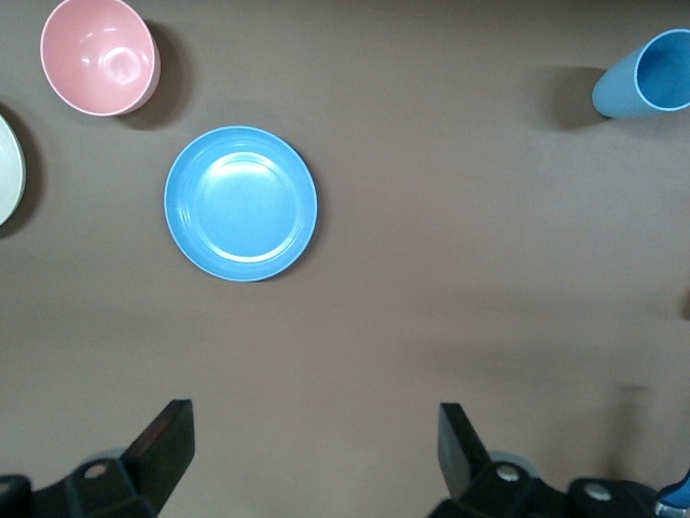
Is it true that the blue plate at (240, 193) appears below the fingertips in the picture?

No.

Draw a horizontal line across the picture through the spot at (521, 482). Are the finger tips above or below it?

The finger tips appear above the spot at (521, 482) in the picture.

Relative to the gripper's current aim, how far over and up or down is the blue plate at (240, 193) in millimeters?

Translate 125 mm to the left and 102 mm up.

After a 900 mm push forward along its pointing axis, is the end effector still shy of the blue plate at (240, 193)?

no

